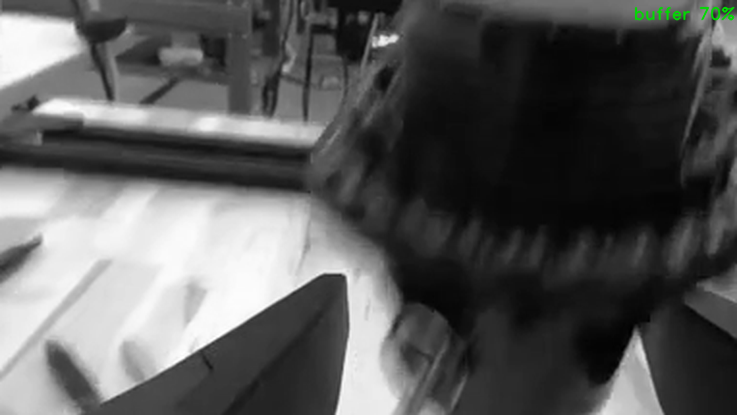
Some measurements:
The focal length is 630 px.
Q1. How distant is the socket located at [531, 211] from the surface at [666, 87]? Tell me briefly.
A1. Looks like 2.5 centimeters.

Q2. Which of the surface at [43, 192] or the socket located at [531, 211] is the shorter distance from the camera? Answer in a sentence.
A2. The socket located at [531, 211] is in front.

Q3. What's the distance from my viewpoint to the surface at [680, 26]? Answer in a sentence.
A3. It's roughly 7.9 centimeters from the lens.

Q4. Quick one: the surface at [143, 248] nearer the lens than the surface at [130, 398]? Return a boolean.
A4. false

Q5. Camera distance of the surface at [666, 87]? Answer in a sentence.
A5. It's roughly 7.9 centimeters from the lens.

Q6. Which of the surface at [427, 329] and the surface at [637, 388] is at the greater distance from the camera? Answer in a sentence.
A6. The farther one is the surface at [637, 388].

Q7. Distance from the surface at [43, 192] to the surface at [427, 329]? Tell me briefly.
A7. Straight line: 48.9 centimeters.

